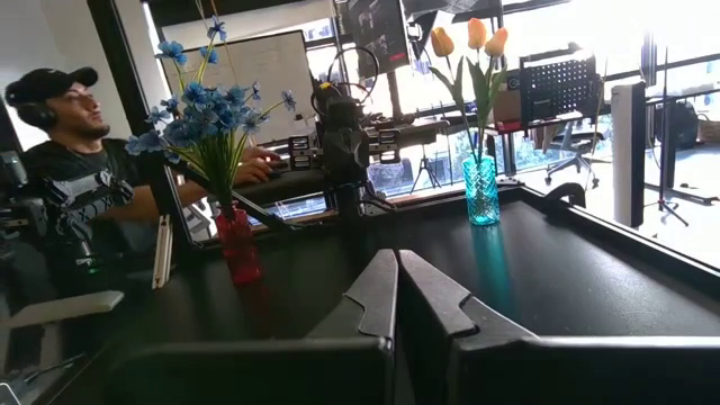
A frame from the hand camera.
- nearest pick (the red vase at (237, 244), the spot at (181, 188)): the red vase at (237, 244)
- farther from camera (the spot at (213, 163) vs the spot at (656, 52)): the spot at (656, 52)
- range to the spot at (160, 278): 66.3 cm
- line length the spot at (627, 217) to the red vase at (237, 244): 262.4 cm
- nearest pick (the spot at (388, 366), the spot at (627, 217)): the spot at (388, 366)
- Euclidean distance the spot at (181, 188) to the spot at (213, 163): 27.6 cm
- lens-to-spot at (141, 73) distance: 67.9 cm
